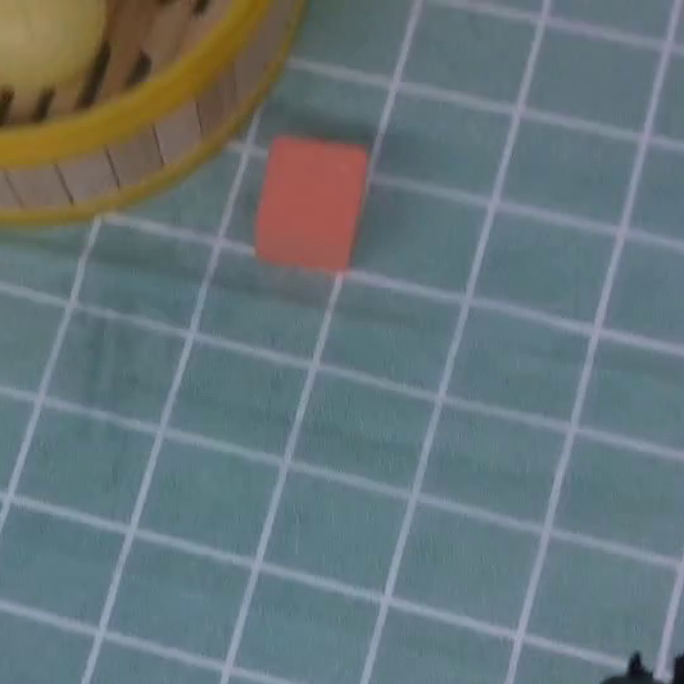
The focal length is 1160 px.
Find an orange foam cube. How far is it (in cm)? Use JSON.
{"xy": [315, 168], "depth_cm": 42.1}
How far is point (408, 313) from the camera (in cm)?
44.3
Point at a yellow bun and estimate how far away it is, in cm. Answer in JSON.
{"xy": [30, 40], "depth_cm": 41.5}
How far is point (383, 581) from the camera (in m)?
0.42
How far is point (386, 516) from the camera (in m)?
0.43
